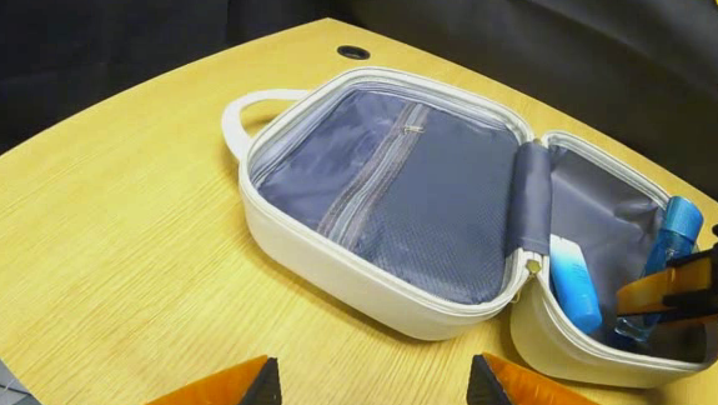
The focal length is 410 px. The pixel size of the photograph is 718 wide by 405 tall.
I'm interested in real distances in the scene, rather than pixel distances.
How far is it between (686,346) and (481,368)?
26.2cm

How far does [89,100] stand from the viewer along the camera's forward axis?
642 mm

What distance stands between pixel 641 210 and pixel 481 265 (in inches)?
11.28

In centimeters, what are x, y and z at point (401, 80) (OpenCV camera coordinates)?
(4.3, -14.4, 39.3)

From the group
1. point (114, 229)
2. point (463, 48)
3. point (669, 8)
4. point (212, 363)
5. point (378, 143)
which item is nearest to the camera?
point (212, 363)

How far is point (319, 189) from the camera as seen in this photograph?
0.270 meters

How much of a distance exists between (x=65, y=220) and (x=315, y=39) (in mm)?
490

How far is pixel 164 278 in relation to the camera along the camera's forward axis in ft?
0.784

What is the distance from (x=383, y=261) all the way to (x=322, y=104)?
0.569ft

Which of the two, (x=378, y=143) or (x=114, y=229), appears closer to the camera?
(x=114, y=229)

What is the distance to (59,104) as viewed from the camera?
1.976 feet

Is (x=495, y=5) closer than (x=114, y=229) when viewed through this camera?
No

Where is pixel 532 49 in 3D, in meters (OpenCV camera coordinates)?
(0.286, -0.291, 0.569)

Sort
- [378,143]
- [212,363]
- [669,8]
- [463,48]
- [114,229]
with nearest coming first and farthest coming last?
[212,363] < [114,229] < [378,143] < [669,8] < [463,48]

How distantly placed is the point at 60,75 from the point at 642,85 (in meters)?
1.055

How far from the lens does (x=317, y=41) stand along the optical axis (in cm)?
58.3

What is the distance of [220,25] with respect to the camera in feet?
2.318

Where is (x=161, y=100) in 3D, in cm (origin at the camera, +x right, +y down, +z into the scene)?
(-21.4, -12.3, 37.6)

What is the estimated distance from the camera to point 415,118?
0.375m

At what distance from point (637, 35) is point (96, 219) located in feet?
2.433

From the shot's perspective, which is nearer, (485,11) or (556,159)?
(556,159)

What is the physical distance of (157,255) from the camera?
24.9 centimetres

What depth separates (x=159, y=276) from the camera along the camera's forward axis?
238 mm
